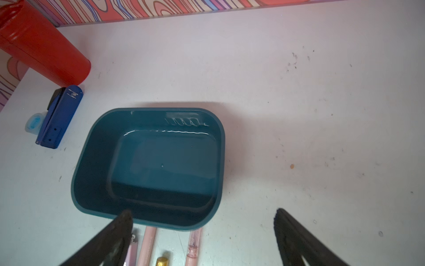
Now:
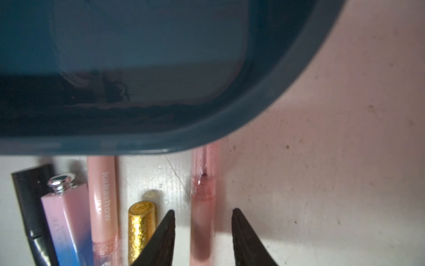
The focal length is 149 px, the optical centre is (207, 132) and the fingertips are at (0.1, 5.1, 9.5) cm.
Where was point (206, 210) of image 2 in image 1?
[192, 263]
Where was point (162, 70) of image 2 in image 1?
[182, 194]
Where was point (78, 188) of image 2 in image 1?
[134, 243]
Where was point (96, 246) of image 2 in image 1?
out of view
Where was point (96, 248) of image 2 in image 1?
out of view
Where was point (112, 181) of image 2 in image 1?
[152, 242]
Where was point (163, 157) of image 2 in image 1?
[176, 233]
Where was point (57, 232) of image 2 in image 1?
out of view
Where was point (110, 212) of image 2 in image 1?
[147, 259]
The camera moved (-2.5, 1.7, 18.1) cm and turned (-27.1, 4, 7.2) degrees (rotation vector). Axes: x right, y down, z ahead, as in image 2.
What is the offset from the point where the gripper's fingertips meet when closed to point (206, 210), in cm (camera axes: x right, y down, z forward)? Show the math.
Match in image 1: (192, 263)
Lens distortion: small, but non-square pixels can throw off triangulation
Estimated depth ≈ 10.4 cm
Right of the camera ≈ -0.1 cm
Down from the camera ≈ 5.1 cm
From the fingertips = (right, down, depth) − fingertips = (-0.1, 5.1, 10.4) − (0.1, 5.1, 9.5) = (-0.2, 0.0, 0.9) cm
Between the fingers? maybe
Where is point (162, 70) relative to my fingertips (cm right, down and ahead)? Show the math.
Match in image 1: (182, 194)
Lens distortion: small, but non-square pixels can throw off triangulation
Estimated depth ≈ 10.3 cm
Right of the camera ≈ -3.1 cm
Down from the camera ≈ -4.0 cm
From the fingertips = (right, down, depth) − fingertips = (-3.1, -4.0, 10.3) − (0.1, 5.1, 9.5) = (-3.2, -9.1, 0.8) cm
Between the fingers? no
